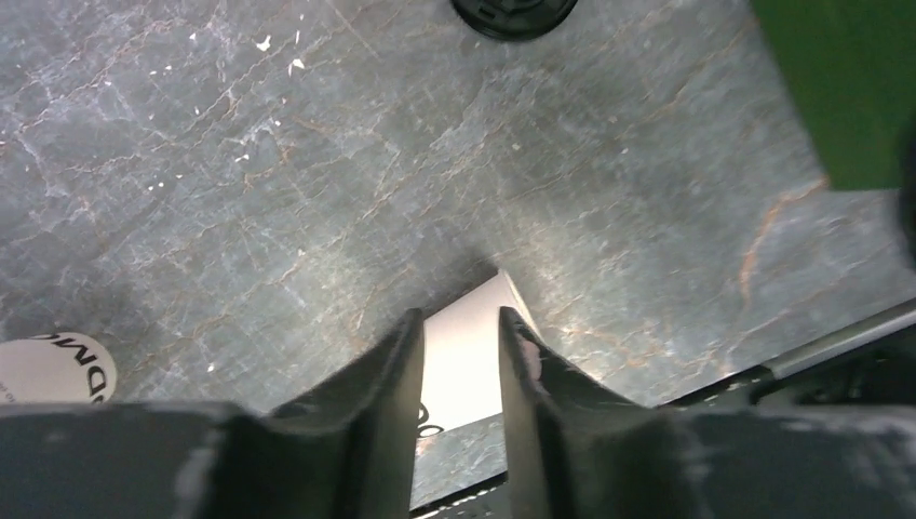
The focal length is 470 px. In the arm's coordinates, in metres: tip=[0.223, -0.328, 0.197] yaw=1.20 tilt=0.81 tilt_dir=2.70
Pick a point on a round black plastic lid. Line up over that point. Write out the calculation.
Round black plastic lid: at (513, 24)
Spot straight below the gripper: (442, 267)
Error right in the picture: about 0.046 m
Error up in the picture: about 0.157 m
Picture right, in the arm's axes = (cos(yaw), sin(yaw)) = (cos(1.20), sin(1.20)) = (0.362, 0.932)
Picture up, in the arm's axes = (-sin(yaw), cos(yaw)) = (-0.932, 0.362)
Move = error right * picture right + error up * picture up = 0.046 * (0.362, 0.932) + 0.157 * (-0.932, 0.362) = (-0.130, 0.100) m
New position = tip + move = (0.223, -0.328) + (-0.130, 0.100) = (0.093, -0.228) m
Distance to move = sqrt((-0.130)^2 + 0.100^2) = 0.164 m
Already lined up (within 0.02 m)? 0.164 >= 0.02, so no
